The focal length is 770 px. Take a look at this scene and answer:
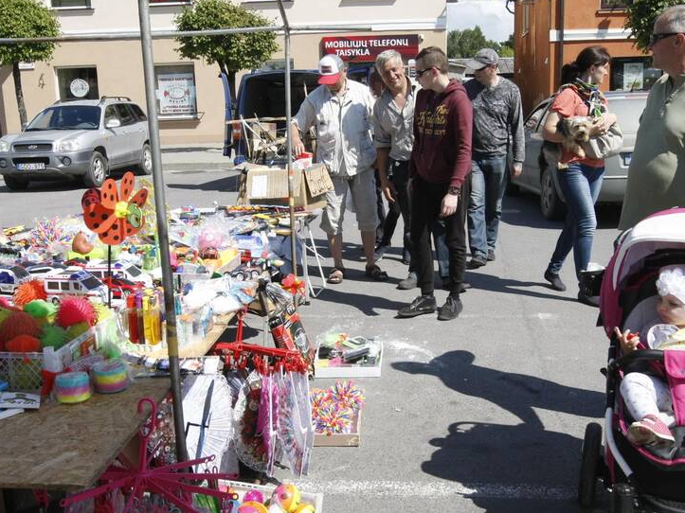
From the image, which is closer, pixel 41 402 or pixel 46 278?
pixel 41 402

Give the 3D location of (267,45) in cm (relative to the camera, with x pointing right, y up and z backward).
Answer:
(-199, 563, -2104)

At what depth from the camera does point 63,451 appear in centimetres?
251

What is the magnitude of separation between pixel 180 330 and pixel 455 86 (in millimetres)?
2894

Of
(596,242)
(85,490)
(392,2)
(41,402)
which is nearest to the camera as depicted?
(85,490)

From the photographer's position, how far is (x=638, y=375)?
2.94 meters

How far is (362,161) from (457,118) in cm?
150

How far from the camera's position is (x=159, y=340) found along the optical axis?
3.89 m

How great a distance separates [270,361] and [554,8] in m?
24.9

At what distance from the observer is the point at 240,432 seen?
3571 mm

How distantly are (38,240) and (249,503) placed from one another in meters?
3.55

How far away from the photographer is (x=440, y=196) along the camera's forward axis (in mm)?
5847

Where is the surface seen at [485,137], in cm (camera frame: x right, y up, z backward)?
(135, 112, -727)

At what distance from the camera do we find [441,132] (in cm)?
569

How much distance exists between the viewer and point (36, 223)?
6457 millimetres

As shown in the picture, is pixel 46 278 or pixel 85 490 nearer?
pixel 85 490

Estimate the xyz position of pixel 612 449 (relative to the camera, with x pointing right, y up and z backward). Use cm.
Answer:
(101, -72, -281)

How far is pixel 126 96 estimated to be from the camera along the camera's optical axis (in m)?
27.6

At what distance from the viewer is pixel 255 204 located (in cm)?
746

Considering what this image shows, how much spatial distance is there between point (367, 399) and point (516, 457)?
110 cm

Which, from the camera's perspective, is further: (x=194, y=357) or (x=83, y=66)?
(x=83, y=66)

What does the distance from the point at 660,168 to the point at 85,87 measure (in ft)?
85.6

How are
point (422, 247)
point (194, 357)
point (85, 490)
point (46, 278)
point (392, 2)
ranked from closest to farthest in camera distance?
point (85, 490), point (194, 357), point (46, 278), point (422, 247), point (392, 2)
